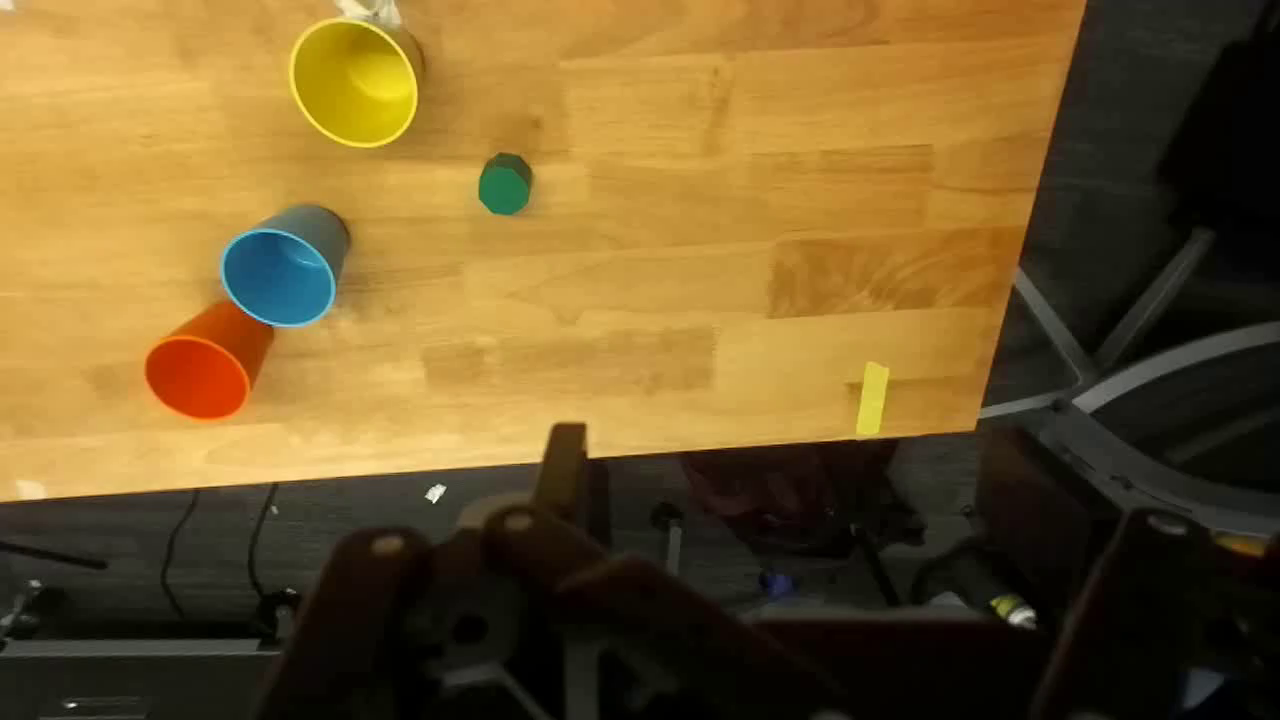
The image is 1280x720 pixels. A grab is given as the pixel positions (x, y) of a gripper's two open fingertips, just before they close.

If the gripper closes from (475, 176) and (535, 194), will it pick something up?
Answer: Yes

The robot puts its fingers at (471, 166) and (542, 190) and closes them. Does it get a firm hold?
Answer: Yes

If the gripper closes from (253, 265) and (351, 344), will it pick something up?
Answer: No

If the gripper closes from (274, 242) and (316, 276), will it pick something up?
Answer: No

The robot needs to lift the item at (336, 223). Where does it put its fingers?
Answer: [[235, 223], [344, 301]]

